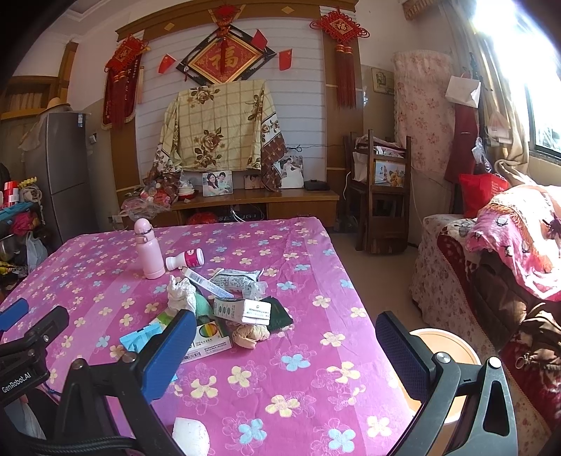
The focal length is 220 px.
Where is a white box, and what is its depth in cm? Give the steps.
Location: (240, 310)
Opposite edges: (241, 323), (243, 299)
Size in the image = √((243 − 241)² + (323 − 299)²) = 24 px
Real size ≈ 3.5 cm
Distance = focal length × real size ÷ size in the image = 220 × 3.5 ÷ 24 = 32.1 cm
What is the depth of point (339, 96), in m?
1.489
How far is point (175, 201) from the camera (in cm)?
152.8
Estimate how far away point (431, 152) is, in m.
1.267
